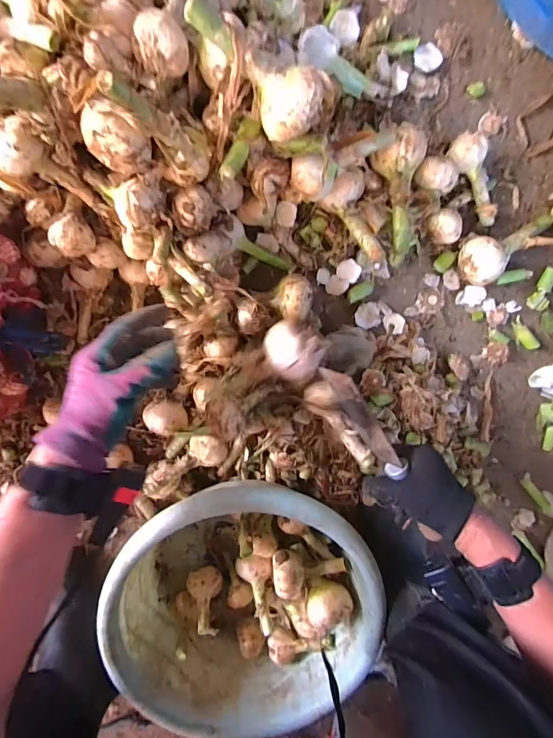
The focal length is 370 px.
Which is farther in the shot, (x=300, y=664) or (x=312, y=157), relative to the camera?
(x=300, y=664)

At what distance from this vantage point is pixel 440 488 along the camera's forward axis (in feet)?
1.199

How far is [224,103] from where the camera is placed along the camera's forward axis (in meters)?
0.334

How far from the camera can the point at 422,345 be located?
521 mm

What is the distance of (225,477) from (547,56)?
0.705 m

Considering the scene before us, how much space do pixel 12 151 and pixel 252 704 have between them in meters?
0.676

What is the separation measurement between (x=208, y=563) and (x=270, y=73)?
58.1 cm

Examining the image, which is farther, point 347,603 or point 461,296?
point 461,296

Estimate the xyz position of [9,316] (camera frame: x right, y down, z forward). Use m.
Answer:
(-0.311, -0.061, 0.437)

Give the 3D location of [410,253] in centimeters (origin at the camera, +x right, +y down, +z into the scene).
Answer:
(18.6, -16.0, 51.9)

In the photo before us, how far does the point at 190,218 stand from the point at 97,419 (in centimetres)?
21.8

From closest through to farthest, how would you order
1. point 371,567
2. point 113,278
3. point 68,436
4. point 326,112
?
point 68,436
point 326,112
point 371,567
point 113,278

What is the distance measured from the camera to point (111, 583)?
41.5 cm

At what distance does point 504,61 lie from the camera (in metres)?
0.494

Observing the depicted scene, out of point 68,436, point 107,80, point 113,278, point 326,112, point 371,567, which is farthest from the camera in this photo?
point 113,278

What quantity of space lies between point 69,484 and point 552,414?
613mm

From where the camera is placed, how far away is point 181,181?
1.195ft

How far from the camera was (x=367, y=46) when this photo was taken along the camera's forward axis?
0.465 meters

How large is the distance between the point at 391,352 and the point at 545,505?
331 millimetres

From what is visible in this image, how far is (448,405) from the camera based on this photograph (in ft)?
1.577

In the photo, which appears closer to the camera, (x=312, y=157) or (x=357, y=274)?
(x=312, y=157)

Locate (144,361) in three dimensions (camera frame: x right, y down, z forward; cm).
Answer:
(-11.4, -0.7, 32.3)

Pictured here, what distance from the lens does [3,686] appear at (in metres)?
0.261
